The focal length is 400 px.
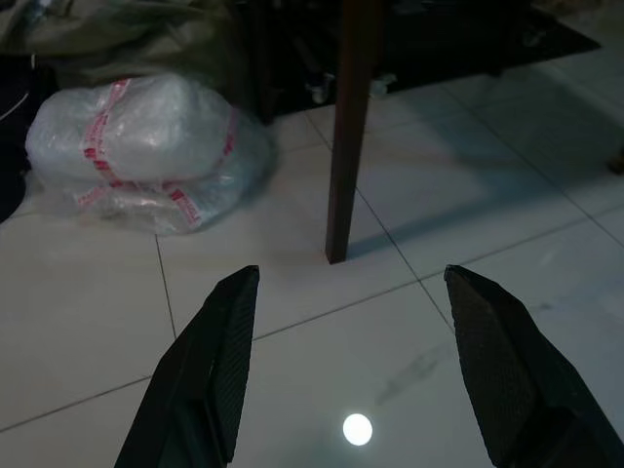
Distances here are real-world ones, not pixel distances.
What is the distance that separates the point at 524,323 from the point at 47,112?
1059 mm

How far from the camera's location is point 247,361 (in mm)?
93

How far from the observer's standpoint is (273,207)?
3.394 ft

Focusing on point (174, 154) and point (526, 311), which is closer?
point (526, 311)

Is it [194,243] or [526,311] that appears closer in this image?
[526,311]

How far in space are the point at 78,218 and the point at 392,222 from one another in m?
0.80

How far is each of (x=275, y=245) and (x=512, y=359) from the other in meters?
0.89

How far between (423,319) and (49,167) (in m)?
0.88

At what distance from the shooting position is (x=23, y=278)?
2.944ft

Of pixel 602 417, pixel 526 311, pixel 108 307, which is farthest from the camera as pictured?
pixel 108 307

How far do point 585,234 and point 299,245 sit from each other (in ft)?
2.40

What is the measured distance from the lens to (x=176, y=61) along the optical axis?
3.098ft

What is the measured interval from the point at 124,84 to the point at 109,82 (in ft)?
0.23

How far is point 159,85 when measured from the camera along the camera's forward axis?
87.3 cm

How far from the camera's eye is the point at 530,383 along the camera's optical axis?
2.74 inches

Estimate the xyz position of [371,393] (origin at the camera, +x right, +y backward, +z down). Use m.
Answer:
(0.110, -0.738, 0.301)

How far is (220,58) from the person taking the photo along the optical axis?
0.99 metres

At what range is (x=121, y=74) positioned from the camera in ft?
3.07

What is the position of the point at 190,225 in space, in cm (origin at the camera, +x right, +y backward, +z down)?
(-29.2, -95.6, -1.3)

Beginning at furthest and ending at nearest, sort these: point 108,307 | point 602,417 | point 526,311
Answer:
point 108,307 → point 526,311 → point 602,417

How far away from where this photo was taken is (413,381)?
2.479 feet

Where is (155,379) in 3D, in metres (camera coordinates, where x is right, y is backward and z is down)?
(-0.029, -0.073, 0.027)

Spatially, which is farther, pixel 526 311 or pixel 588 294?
pixel 588 294
